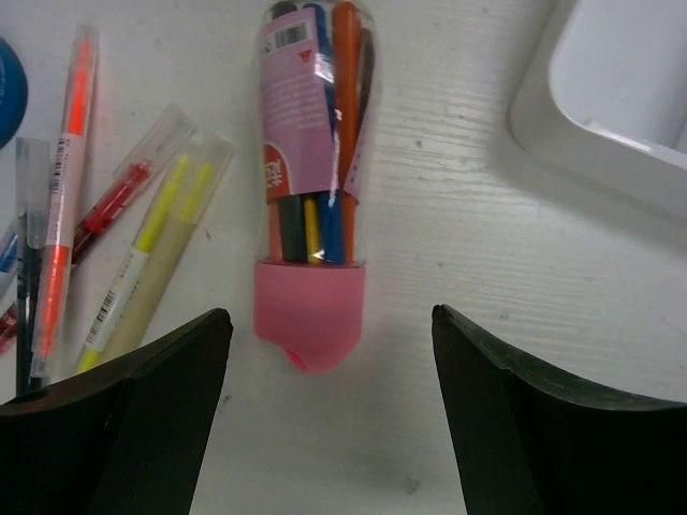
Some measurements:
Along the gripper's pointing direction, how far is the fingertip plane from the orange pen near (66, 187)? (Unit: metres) approx. 0.058 meters
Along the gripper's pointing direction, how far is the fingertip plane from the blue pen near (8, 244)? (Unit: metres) approx. 0.047 meters
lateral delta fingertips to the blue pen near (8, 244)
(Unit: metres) 0.147 meters left
